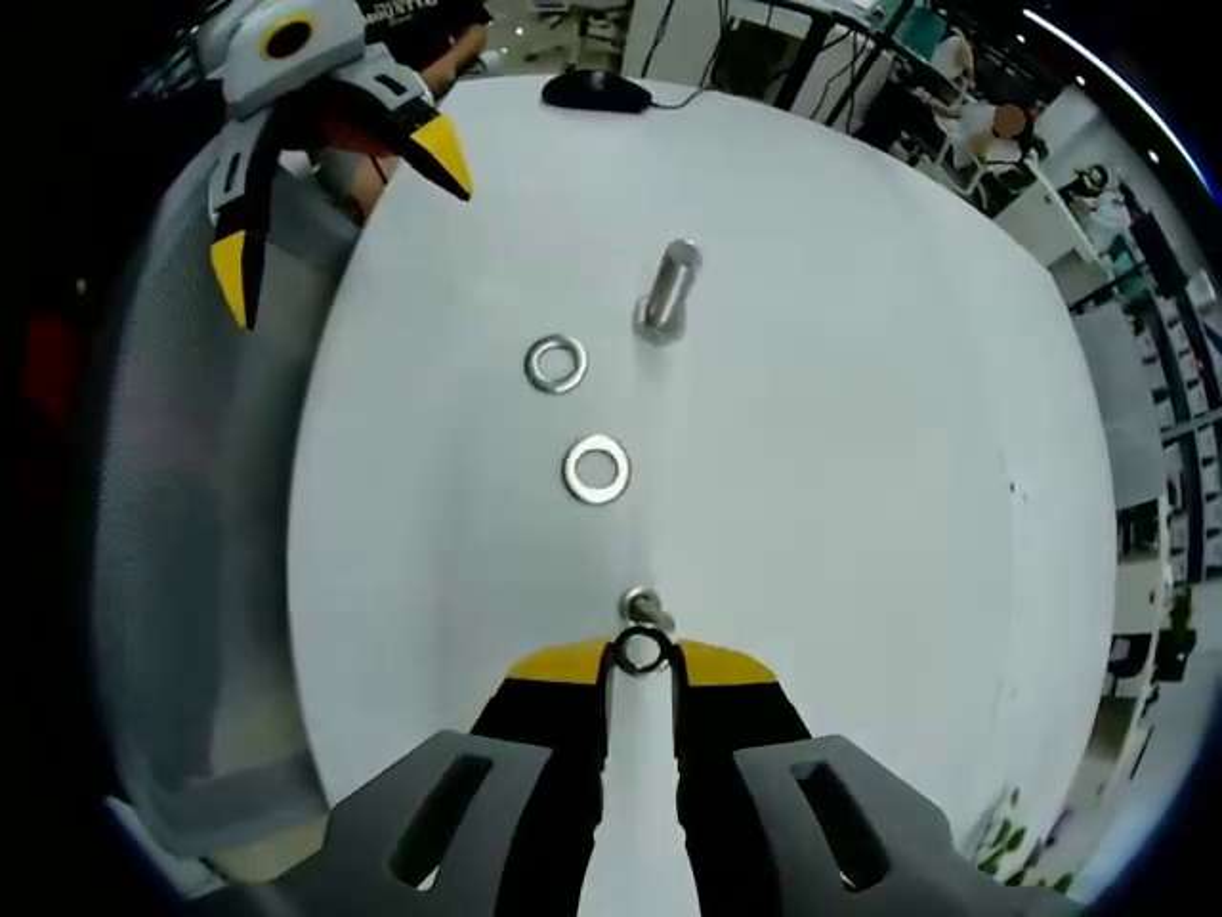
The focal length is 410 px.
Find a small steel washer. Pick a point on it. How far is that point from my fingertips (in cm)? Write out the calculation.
Where the fingertips would meet: at (638, 653), depth ≈ 12.5 cm
Small steel washer: at (558, 342), depth ≈ 22.4 cm
Ahead = object depth - fingertip depth = 22.4 - 12.5 = 9.9 cm
Right of the fingertips ≈ -4.3 cm
Down from the fingertips ≈ -13.4 cm
Distance = √(ahead² + right² + down²) = √(9.9² + (-4.3)² + (-13.4)²) = 17.2 cm
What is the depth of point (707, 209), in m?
0.266
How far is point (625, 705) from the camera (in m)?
0.189
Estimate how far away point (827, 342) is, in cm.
25.3
